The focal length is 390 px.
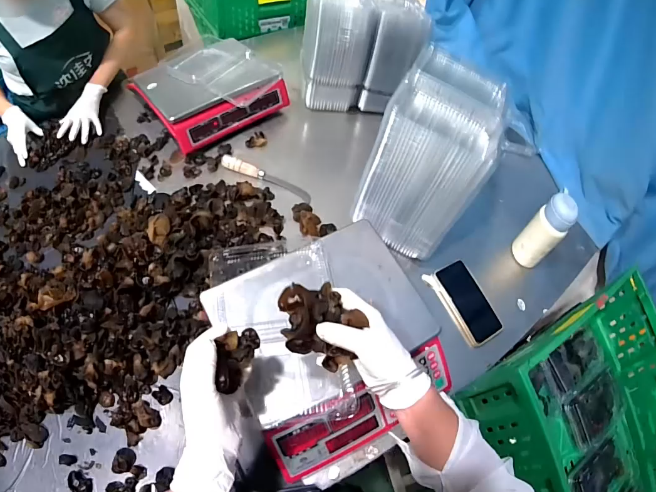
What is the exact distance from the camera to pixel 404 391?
1.256 feet

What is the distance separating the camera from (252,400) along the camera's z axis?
0.478 meters

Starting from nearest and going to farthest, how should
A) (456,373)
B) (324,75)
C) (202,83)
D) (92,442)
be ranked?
(92,442)
(456,373)
(202,83)
(324,75)

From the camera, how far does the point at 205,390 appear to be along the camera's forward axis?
341 mm

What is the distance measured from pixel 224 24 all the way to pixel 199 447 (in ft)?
4.043

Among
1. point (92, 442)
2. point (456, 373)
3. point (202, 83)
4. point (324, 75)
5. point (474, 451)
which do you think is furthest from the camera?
point (324, 75)

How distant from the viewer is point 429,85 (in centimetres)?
58.0

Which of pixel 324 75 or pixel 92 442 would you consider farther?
pixel 324 75

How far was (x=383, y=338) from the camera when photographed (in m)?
0.391

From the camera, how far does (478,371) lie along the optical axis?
67.0 cm

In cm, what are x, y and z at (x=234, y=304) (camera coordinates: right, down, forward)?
(-13.2, 8.3, 53.2)

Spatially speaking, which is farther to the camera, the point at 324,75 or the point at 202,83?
the point at 324,75

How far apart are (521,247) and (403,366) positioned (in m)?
0.505

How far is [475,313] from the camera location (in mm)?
697

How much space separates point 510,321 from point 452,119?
405 mm

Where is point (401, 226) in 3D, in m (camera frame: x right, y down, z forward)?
(0.132, -0.034, 0.679)

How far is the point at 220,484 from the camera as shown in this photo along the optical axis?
1.032ft

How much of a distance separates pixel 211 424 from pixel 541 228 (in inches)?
26.61

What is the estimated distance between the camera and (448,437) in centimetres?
37.1

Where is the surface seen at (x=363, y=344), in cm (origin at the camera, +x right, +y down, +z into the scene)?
(3.8, 9.9, 38.4)

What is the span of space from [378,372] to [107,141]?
80.4 cm

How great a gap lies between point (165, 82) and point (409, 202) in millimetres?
599
